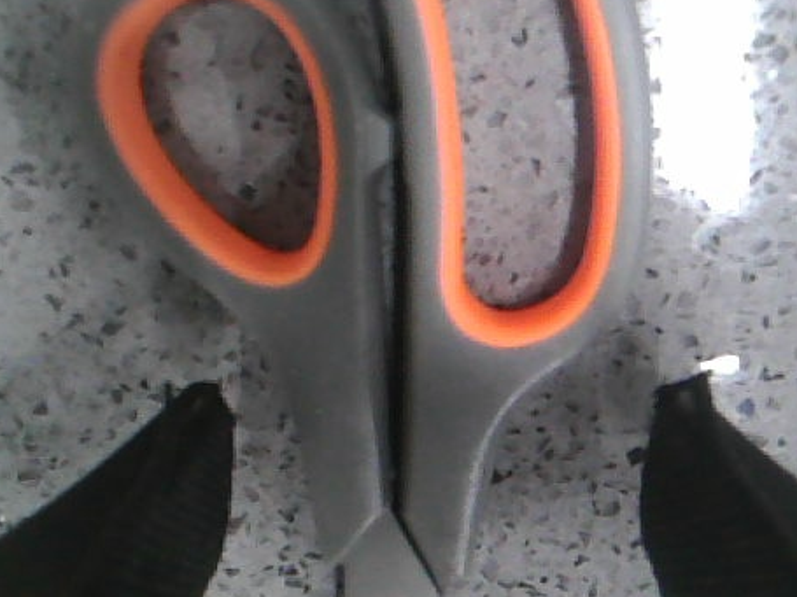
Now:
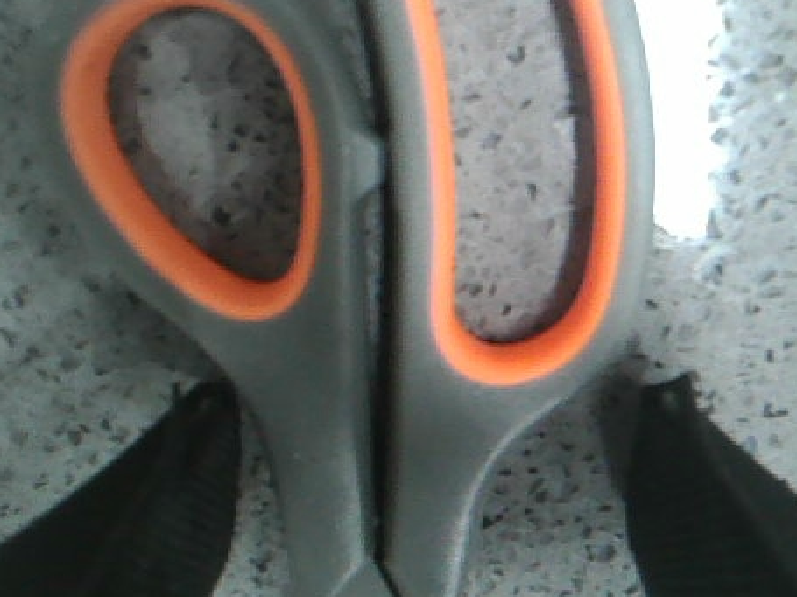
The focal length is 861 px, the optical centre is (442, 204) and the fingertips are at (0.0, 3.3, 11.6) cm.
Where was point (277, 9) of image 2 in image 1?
out of view
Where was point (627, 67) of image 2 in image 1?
[622, 48]
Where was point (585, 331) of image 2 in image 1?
[586, 298]
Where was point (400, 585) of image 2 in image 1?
[416, 535]
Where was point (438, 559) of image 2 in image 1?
[451, 511]
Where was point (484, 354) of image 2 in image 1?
[492, 320]
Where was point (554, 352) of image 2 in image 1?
[557, 318]
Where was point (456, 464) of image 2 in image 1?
[466, 422]
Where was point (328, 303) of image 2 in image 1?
[345, 272]
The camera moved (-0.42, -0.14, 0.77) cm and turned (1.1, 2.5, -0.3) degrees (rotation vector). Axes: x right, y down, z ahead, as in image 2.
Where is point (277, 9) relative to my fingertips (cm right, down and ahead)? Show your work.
Match in image 1: out of view, so can't triangulate
Depth by eye ≈ 10.8 cm
Right of the camera = (x − centre x) × depth ÷ focal length = (277 − 442) × 10.8 ÷ 861 = -2.1 cm
Down from the camera = (y − centre y) × depth ÷ focal length = (9 − 204) × 10.8 ÷ 861 = -2.4 cm
From the fingertips = (right, down, depth) − fingertips = (-2.1, -2.4, 10.8) − (0.0, 3.3, 11.6) = (-2.1, -5.7, -0.8) cm
Between the fingers? no
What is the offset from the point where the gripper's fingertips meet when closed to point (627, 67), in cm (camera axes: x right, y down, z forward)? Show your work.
Match in image 1: (622, 48)
Lens distortion: small
Without the rotation = (622, 48) rotated by (-1.1, -2.5, 0.3) degrees = (583, 67)
Parallax in x = 583 − 627 = -44 px
Pixels from centre = 583 − 442 = 141 px
Depth = (focal length × move right − pixels from centre × move ahead) ÷ parallax = (861 × (-0.42) − 141 × 0.77) ÷ (-44) = (-361.62 − 108.57) ÷ (-44) = -470.19 ÷ (-44) = 10.7 cm
Right of the camera = (x − centre x) × depth ÷ focal length = (627 − 442) × 10.7 ÷ 861 = 2.3 cm
Down from the camera = (y − centre y) × depth ÷ focal length = (67 − 204) × 10.7 ÷ 861 = -1.7 cm
From the fingertips = (right, down, depth) − fingertips = (2.3, -1.7, 10.7) − (0.0, 3.3, 11.6) = (2.3, -5.0, -0.9) cm
Between the fingers? no
